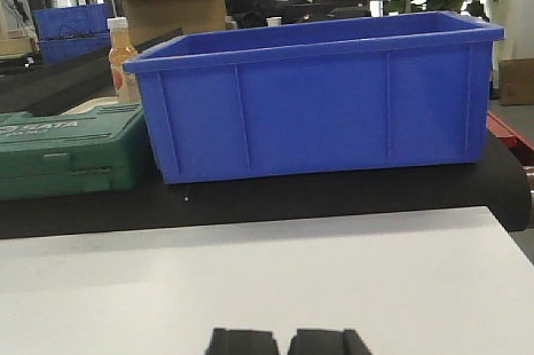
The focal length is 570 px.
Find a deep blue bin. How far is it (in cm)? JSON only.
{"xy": [360, 93], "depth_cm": 71.9}
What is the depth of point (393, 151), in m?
0.748
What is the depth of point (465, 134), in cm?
73.3
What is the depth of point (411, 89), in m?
0.712
